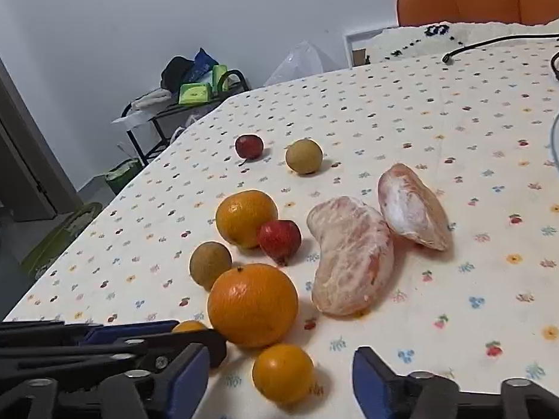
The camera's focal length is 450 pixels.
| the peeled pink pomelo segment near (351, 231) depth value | 23.1 centimeters |
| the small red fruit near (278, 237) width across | 2.4 centimeters |
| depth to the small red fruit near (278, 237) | 25.1 centimeters |
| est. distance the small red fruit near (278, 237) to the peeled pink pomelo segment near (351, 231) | 4.3 centimeters |
